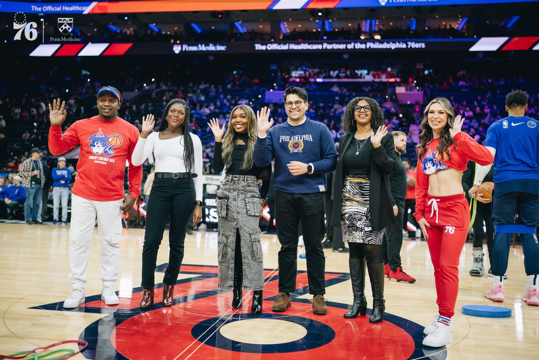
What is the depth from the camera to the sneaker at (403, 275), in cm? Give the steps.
Opposite edges: (388, 276), (415, 279)
Actual span across the line of sight ≈ 32.5 cm
Apparent span = √((415 − 388)² + (279 − 276)²) = 27 px
Focal length ≈ 440 px
Distance from the camera = focal length × actual span ÷ apparent span = 440 × 32.5 ÷ 27 = 529.6 cm
